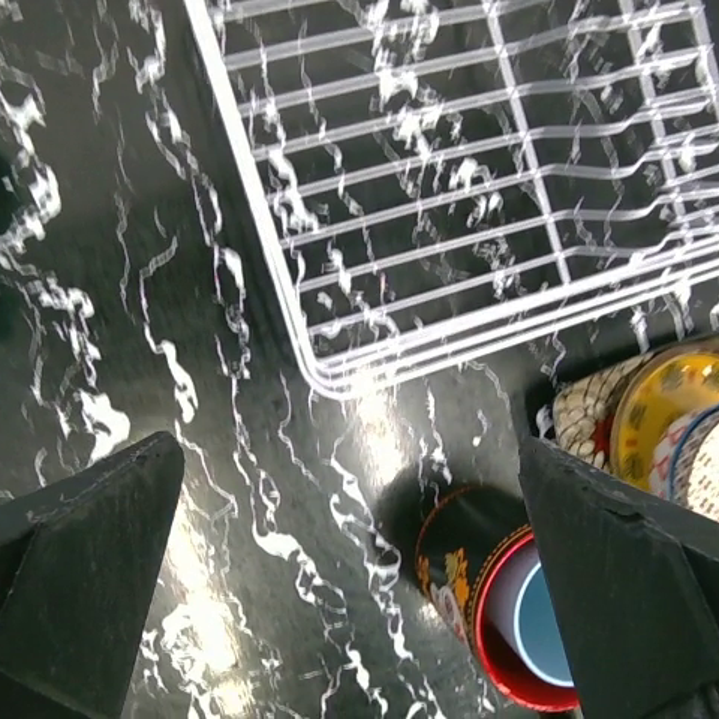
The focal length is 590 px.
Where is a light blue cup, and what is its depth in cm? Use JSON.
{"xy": [519, 598], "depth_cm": 30.5}
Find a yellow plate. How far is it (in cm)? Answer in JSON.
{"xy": [682, 381], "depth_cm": 43.7}
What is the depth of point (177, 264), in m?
0.384
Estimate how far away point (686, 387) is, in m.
0.436
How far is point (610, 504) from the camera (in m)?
0.098
